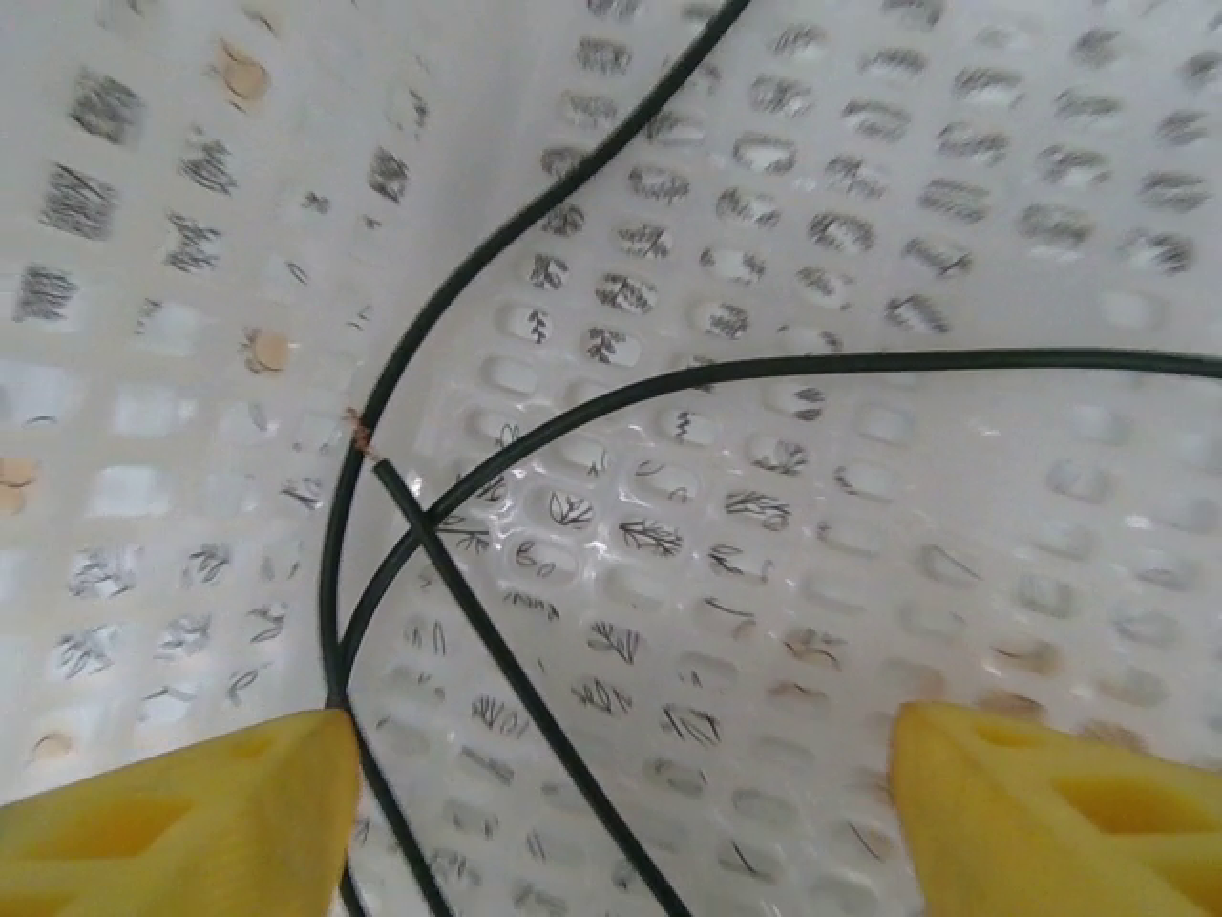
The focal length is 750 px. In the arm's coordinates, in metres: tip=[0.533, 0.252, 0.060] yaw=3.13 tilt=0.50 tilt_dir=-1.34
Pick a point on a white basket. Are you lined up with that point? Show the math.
White basket: pixel (728, 574)
Going straight down, the gripper lands at: (649, 678)
Offset right in the image ≈ 0.014 m
Offset up in the image ≈ 0.018 m
Image right, in the arm's axes = (cos(yaw), sin(yaw)) = (cos(3.13), sin(3.13)) = (-1.000, 0.012)
Image up, in the arm's axes = (-sin(yaw), cos(yaw)) = (-0.012, -1.000)
Move = offset right · image right + offset up · image up = 0.014 · (-1.000, 0.012) + 0.018 · (-0.012, -1.000) = (-0.014, -0.018) m
Target = tip + move = (0.533, 0.252) + (-0.014, -0.018) = (0.519, 0.234) m
Distance to move = √((-0.014)² + (-0.018)²) = 0.023 m
Lined up (within 0.02 m)? 0.023 ≥ 0.02, so no
